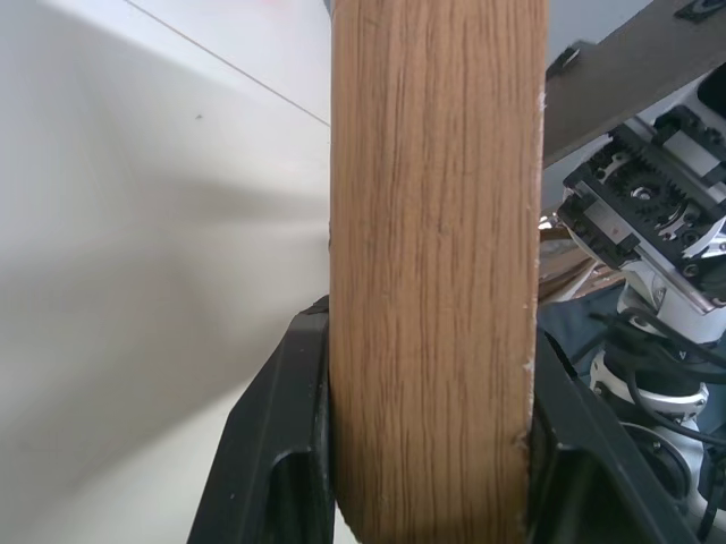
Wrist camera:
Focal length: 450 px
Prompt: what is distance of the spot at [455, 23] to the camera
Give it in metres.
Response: Maybe 0.062 metres.

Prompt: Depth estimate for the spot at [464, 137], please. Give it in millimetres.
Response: Maybe 62 millimetres.

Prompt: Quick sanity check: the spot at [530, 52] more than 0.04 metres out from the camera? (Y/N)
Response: Y

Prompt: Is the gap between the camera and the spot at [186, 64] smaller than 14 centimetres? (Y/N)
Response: N

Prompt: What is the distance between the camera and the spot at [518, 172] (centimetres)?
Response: 6.3 centimetres or so.

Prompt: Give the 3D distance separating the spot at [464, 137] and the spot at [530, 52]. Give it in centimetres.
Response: I'd say 1.5 centimetres.

